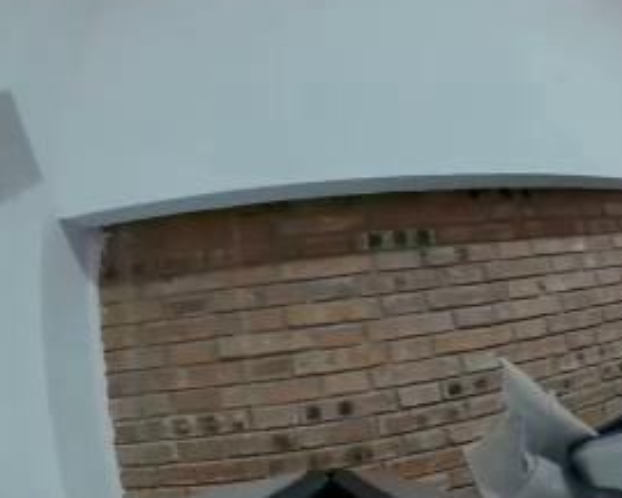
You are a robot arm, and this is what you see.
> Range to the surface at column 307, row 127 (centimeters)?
about 80.6 centimeters
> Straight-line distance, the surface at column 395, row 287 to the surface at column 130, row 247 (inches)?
about 27.4 inches
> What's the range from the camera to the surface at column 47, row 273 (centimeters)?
about 65.7 centimeters
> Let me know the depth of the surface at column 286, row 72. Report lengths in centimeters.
about 84.6 centimeters
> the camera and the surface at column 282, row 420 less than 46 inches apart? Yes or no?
yes
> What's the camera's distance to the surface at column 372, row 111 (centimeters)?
about 82.8 centimeters
